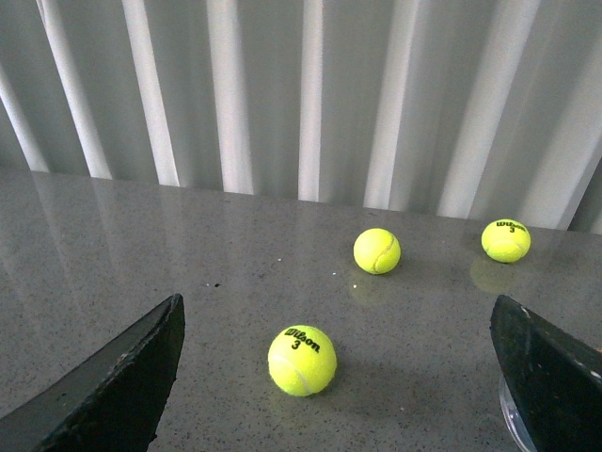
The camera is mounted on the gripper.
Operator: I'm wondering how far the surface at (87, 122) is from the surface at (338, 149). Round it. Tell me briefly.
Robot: About 51 centimeters, straight-line.
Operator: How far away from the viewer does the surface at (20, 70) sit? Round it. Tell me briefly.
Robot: 73 centimeters from the camera.
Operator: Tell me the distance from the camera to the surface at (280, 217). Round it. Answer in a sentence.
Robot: It's roughly 70 centimeters from the lens.
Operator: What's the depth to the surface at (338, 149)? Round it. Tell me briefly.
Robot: Roughly 69 centimeters from the viewpoint.
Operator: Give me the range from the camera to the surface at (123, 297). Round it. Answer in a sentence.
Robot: It's 50 centimeters away.
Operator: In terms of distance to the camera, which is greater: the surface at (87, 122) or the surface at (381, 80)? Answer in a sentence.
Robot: That would be the surface at (87, 122).
